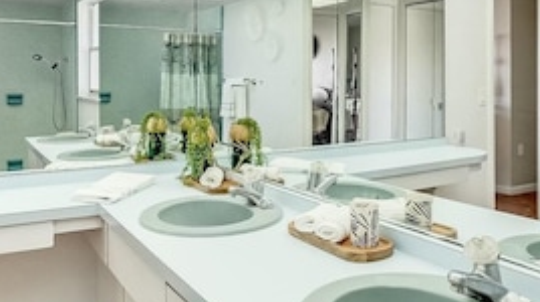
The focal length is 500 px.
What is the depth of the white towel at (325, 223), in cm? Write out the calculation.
Edges: (292, 219), (350, 225)
Actual size ≈ 17.2 cm
Size in the image = sqrt((350 - 292)^2 + (225 - 219)^2) = 58 px
Depth = focal length * actual size / size in the image = 500 * 17.2 / 58 = 148.3 cm
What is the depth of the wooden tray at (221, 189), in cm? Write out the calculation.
Edges: (181, 185), (238, 185)
Actual size ≈ 25.3 cm
Size in the image = 238 - 181 = 57 px
Depth = focal length * actual size / size in the image = 500 * 25.3 / 57 = 221.9 cm
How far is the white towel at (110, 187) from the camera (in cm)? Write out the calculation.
Edges: (76, 196), (153, 178)
Actual size ≈ 34.1 cm
Size in the image = sqrt((153 - 76)^2 + (196 - 178)^2) = 79 px
Depth = focal length * actual size / size in the image = 500 * 34.1 / 79 = 215.8 cm
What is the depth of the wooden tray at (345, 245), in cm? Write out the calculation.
Edges: (287, 232), (394, 251)
Actual size ≈ 29.8 cm
Size in the image = sqrt((394 - 287)^2 + (251 - 232)^2) = 109 px
Depth = focal length * actual size / size in the image = 500 * 29.8 / 109 = 136.7 cm
